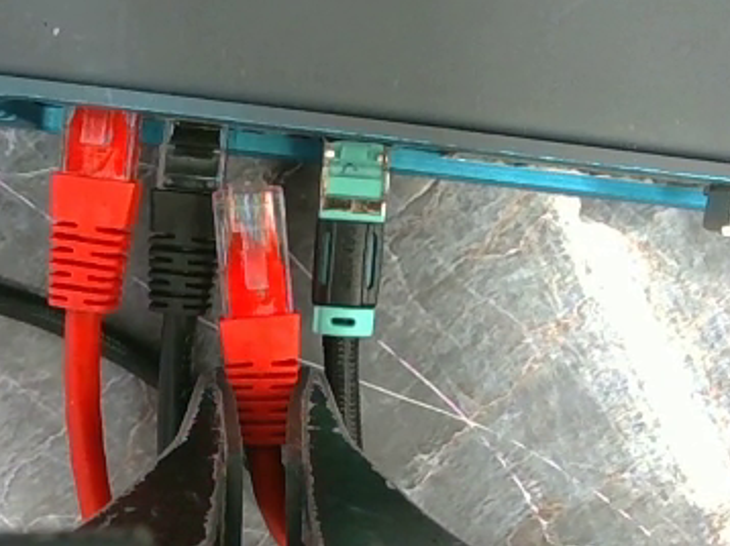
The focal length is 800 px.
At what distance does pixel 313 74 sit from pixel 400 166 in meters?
0.04

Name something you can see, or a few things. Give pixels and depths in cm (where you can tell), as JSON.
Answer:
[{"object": "seated black plug", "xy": [186, 219], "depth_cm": 13.7}, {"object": "port", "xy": [272, 143]}]

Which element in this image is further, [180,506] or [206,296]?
[206,296]

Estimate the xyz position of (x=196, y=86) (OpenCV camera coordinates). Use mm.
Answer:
(-24, -26, 112)

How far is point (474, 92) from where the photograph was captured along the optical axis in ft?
0.38

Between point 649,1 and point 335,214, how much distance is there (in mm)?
57

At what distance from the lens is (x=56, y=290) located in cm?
12.5

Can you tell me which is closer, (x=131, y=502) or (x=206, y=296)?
(x=131, y=502)

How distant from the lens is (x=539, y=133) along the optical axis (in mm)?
118

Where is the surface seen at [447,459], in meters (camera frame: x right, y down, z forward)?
(0.017, 0.038, 0.165)

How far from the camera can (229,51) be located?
11.2 cm

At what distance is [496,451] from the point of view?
16.6 cm

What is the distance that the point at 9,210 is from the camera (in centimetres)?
15.1

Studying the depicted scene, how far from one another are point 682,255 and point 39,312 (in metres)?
0.13

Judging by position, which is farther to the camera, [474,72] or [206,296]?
[206,296]

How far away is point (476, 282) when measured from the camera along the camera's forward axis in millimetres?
163

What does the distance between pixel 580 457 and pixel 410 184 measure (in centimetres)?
6.6

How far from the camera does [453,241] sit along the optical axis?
16.2 cm
